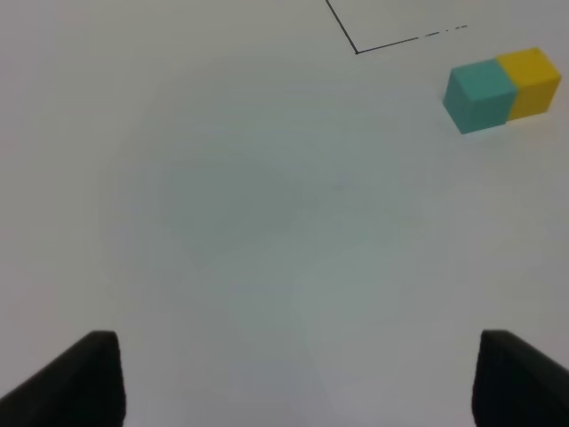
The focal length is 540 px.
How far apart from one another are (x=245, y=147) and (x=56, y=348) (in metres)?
0.217

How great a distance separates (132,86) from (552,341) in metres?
0.418

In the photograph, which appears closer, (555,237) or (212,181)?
(555,237)

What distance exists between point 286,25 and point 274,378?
367 mm

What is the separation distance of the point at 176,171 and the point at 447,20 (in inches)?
12.37

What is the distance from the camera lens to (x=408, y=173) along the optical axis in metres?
0.445

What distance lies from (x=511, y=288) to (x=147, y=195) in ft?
0.948

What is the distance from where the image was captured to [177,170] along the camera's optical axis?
462 mm

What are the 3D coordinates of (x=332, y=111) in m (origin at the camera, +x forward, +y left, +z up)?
(0.490, -0.044, 0.090)

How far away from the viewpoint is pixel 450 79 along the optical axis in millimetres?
469

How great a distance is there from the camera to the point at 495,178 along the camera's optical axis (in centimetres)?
43.6

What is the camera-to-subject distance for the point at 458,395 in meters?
0.342

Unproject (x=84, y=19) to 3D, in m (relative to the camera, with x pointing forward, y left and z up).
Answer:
(0.592, 0.216, 0.207)

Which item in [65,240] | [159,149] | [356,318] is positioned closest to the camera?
[356,318]

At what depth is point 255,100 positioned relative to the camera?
1.656ft

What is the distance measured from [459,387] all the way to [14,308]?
1.029 ft

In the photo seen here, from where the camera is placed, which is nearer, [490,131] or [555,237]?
[555,237]

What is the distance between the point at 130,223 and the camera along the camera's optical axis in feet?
1.423

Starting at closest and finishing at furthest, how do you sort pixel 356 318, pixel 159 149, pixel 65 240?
pixel 356 318
pixel 65 240
pixel 159 149

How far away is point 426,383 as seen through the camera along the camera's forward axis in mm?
348

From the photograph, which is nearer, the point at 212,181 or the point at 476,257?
the point at 476,257

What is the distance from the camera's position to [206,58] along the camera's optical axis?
1.780ft

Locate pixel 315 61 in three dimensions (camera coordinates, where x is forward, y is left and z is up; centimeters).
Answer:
(52.9, -3.1, 14.5)
